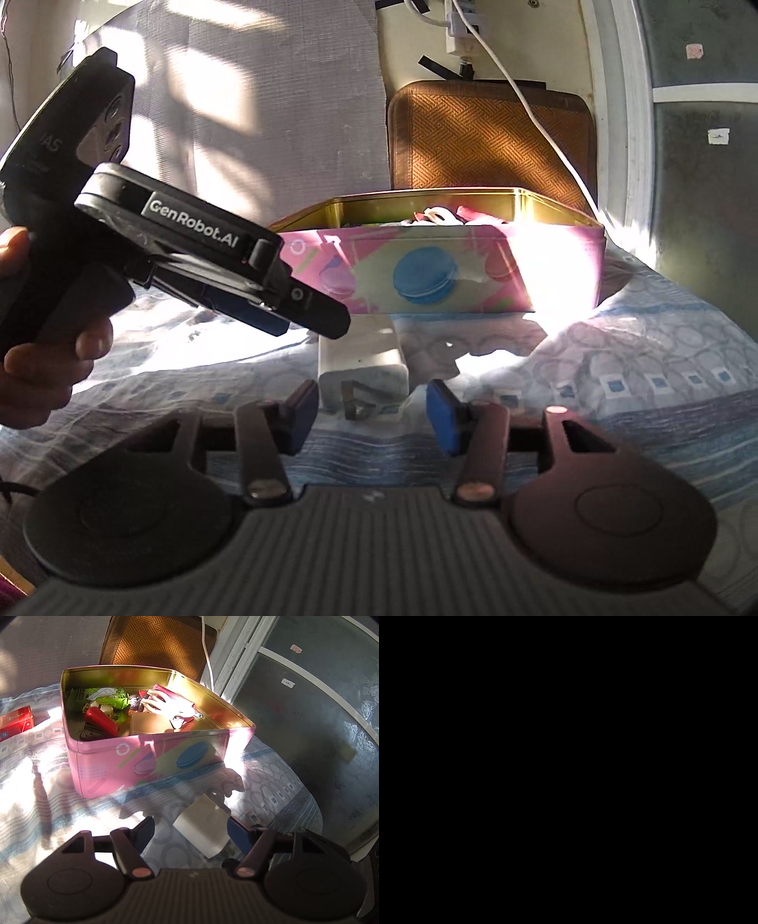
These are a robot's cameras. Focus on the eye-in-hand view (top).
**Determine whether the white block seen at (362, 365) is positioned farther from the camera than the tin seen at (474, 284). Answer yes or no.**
no

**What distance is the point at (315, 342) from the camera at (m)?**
It's about 0.249 m away.

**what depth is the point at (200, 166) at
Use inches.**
Looks like 22.5 in.

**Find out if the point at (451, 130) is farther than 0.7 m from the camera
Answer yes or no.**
no

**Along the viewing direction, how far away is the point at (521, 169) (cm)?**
Estimated at 52.0 cm.

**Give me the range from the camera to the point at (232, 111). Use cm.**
It's 52.6 cm away.

